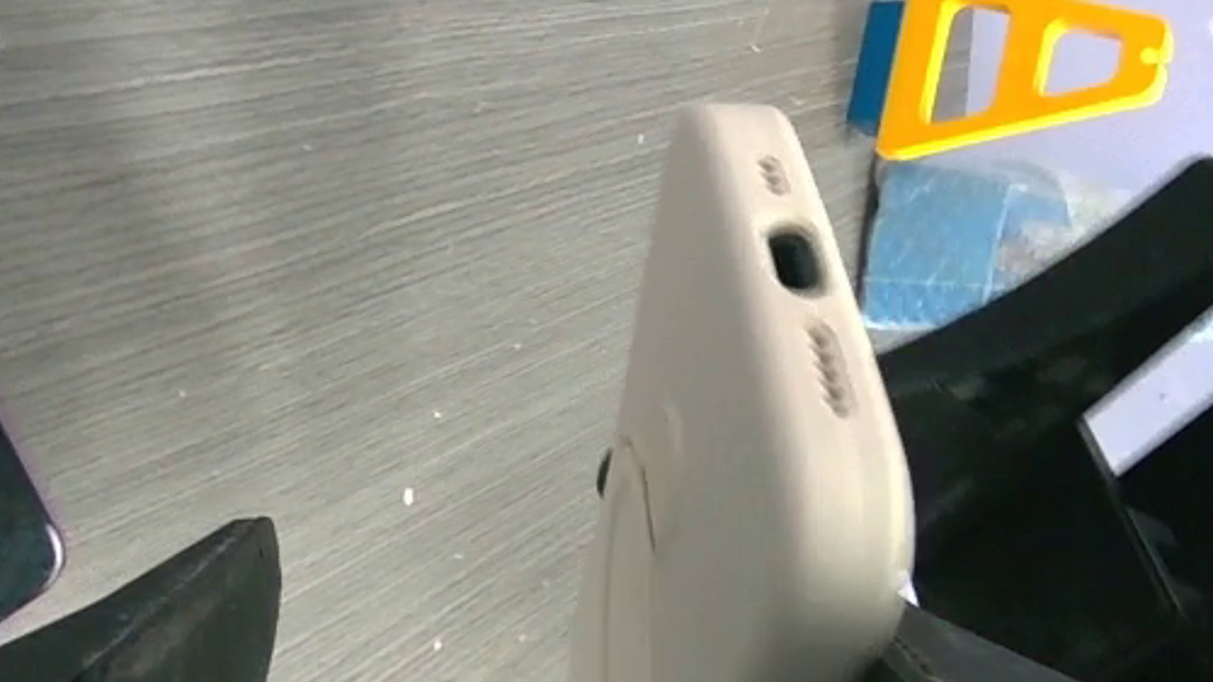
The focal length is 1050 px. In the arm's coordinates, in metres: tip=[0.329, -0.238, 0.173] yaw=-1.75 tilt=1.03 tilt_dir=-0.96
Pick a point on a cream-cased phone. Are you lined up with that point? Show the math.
Cream-cased phone: pixel (753, 540)
Where the gripper would land if lowered vertically: (506, 544)
Error right in the image: about -0.023 m (measured parallel to the ground, though from here the point appears right of the landing spot)
Error up in the image: about 0.018 m
Image right, in the arm's axes = (cos(yaw), sin(yaw)) = (cos(-1.75), sin(-1.75)) = (-0.178, -0.984)
Image up, in the arm's axes = (-sin(yaw), cos(yaw)) = (0.984, -0.178)
Move = error right * image right + error up * image up = -0.023 * (-0.178, -0.984) + 0.018 * (0.984, -0.178) = (0.022, 0.019) m
Target = tip + move = (0.329, -0.238) + (0.022, 0.019) = (0.351, -0.219) m
Length of the move = sqrt(0.022^2 + 0.019^2) = 0.029 m
Lined up (within 0.02 m)? 0.029 >= 0.02, so no
